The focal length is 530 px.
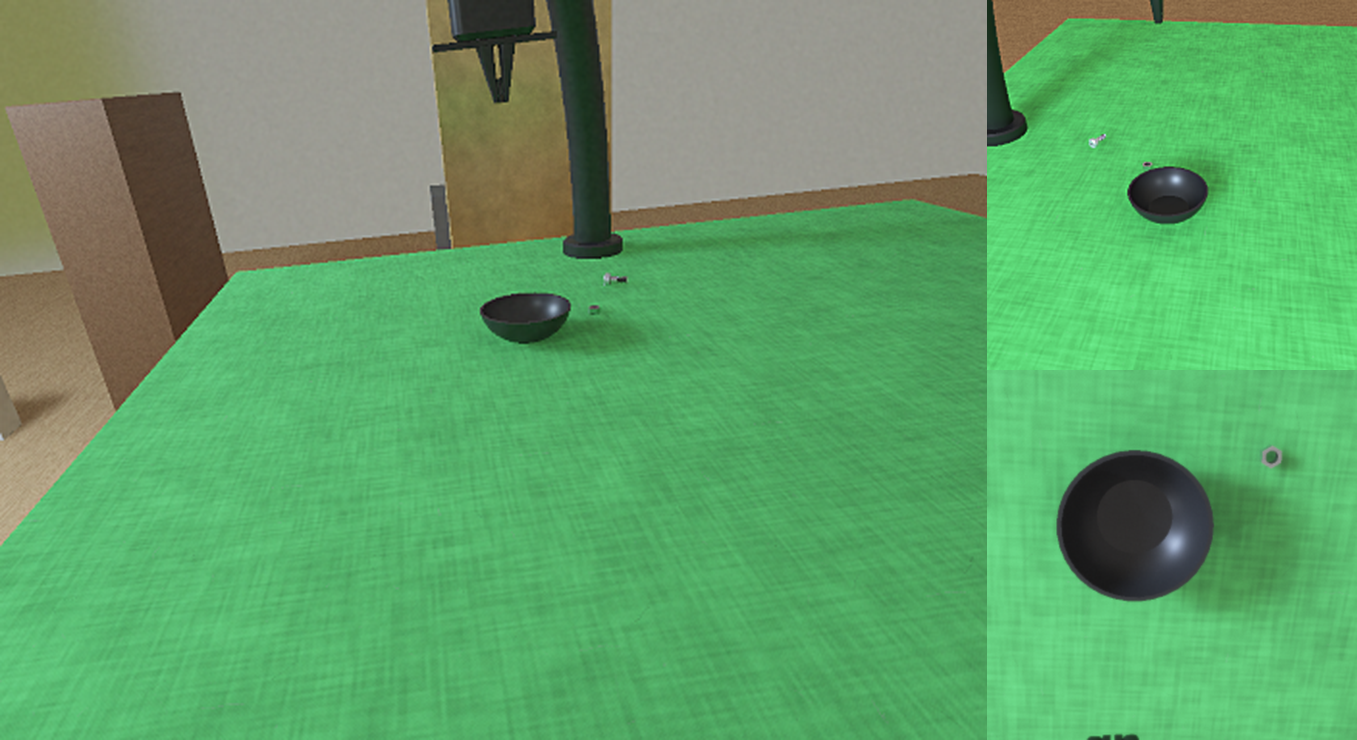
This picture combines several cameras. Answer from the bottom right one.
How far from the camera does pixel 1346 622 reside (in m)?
0.402

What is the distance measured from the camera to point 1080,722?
0.410 meters

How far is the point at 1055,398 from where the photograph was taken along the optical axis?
331mm

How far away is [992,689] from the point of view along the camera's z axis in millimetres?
394

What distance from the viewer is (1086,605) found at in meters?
0.379
